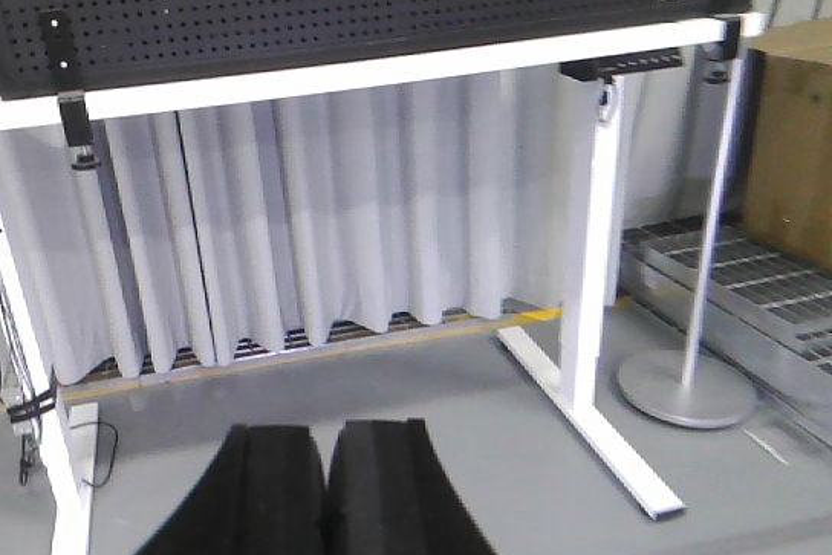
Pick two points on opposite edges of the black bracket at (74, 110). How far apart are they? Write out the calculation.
Physical size ≈ 18.2 cm
Edge pixels: (52, 11), (88, 168)
Size in pixels = √((88 − 52)² + (168 − 11)²) = 161 px
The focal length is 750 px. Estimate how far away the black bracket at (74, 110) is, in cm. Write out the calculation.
Depth = focal length × physical size / size in pixels = 750 × 18.2 / 161 = 84.8 cm
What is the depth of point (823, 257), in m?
1.707
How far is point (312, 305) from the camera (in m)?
1.857
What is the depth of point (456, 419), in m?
1.648
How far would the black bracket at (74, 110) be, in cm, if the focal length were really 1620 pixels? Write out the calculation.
Depth = focal length × physical size / size in pixels = 1620 × 18.2 / 161 = 183.1 cm
